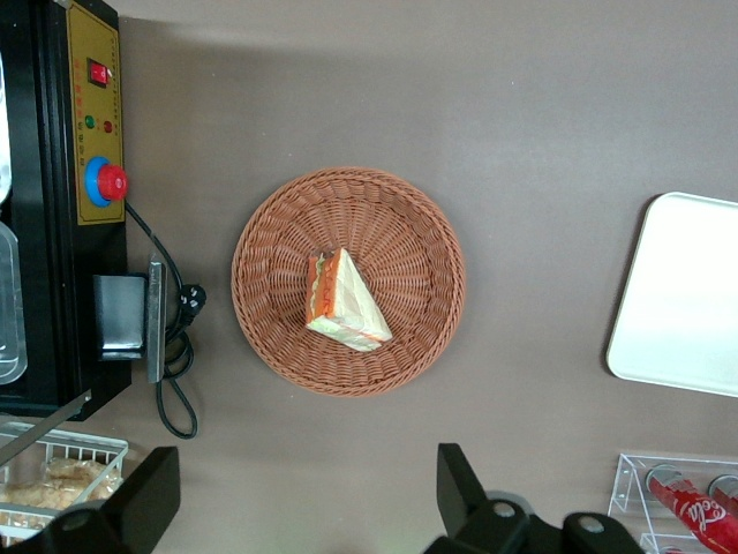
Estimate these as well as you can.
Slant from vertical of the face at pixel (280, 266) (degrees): 87°
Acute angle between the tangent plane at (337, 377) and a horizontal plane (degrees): 55°
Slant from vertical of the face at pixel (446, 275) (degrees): 29°
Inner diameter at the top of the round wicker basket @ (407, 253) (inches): 10.8 in
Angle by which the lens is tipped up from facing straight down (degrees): 9°
